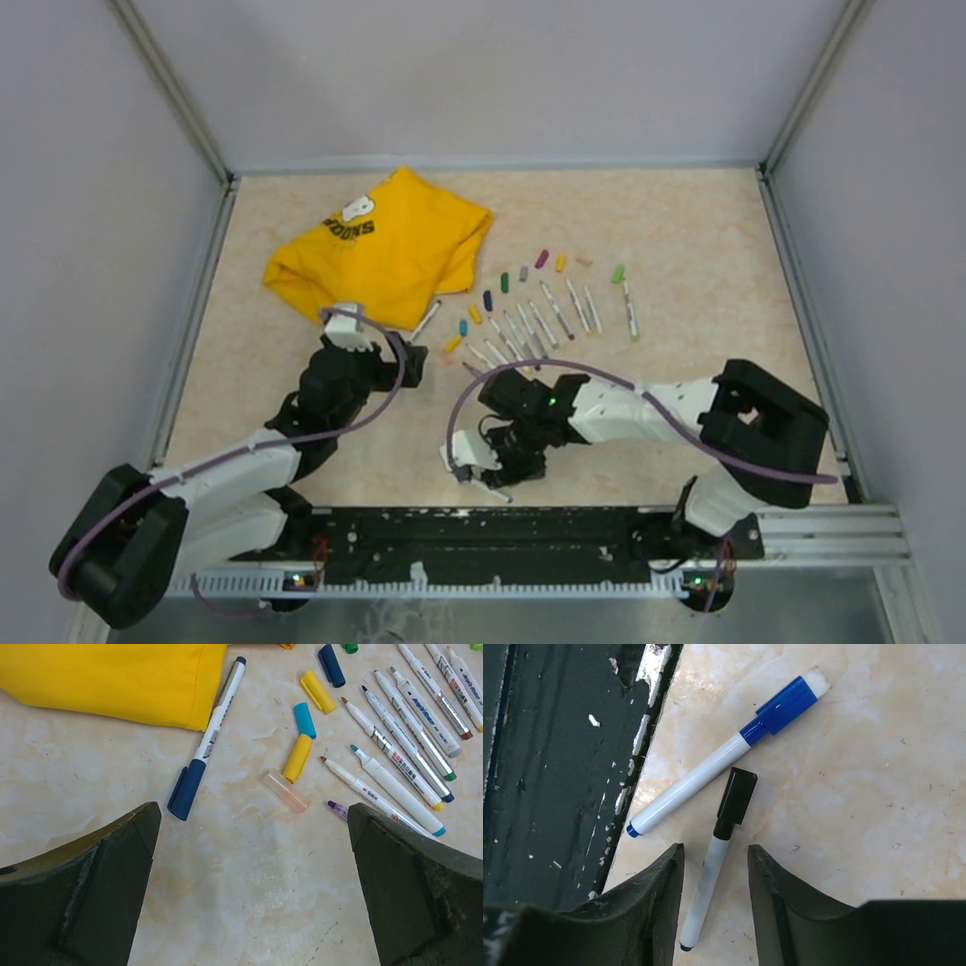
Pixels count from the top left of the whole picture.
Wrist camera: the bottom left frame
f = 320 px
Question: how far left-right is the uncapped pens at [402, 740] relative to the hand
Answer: Right by 137 millimetres.

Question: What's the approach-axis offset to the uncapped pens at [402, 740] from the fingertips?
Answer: Approximately 135 millimetres.

